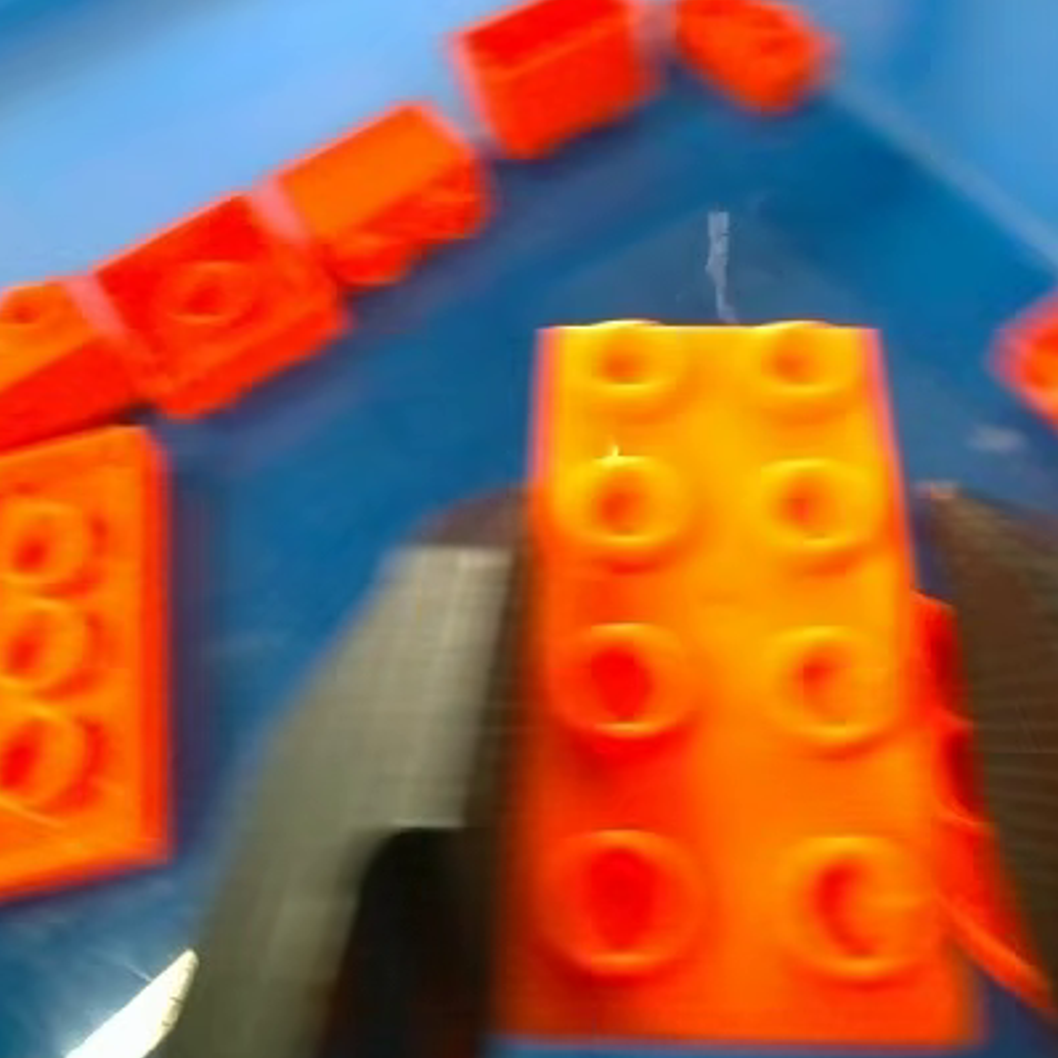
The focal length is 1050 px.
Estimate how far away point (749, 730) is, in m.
0.088
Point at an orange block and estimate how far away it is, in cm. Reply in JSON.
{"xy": [722, 669], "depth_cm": 9.1}
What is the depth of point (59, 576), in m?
0.145
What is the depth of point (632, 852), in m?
0.082
